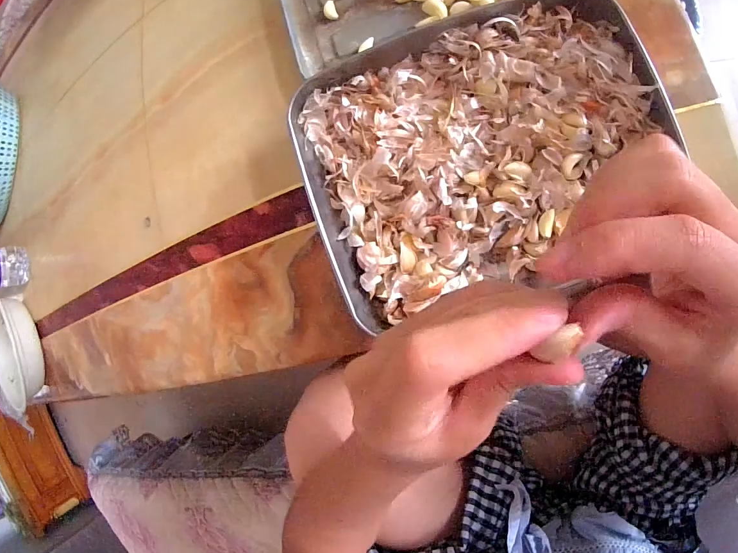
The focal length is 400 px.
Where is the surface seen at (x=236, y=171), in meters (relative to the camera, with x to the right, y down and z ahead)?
(-0.121, -0.091, 0.331)

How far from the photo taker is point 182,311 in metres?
0.368

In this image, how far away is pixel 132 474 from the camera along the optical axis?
65.1cm

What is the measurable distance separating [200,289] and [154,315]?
0.264ft

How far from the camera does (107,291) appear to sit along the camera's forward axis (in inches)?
15.91

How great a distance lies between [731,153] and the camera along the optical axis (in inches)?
8.13

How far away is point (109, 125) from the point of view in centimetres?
37.8

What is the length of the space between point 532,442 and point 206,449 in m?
0.612

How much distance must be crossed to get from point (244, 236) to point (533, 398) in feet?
1.420

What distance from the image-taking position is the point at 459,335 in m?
0.093

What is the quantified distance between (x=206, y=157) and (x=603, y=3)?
1.176ft

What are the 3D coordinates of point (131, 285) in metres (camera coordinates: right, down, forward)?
(-0.270, 0.014, 0.387)

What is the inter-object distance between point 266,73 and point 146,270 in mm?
235

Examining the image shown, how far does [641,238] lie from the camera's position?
79 mm

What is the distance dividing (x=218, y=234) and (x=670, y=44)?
0.429 m

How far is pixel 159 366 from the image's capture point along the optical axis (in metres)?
0.392

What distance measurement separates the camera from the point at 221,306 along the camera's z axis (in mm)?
351

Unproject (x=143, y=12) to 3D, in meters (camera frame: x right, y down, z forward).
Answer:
(-0.299, -0.313, 0.349)
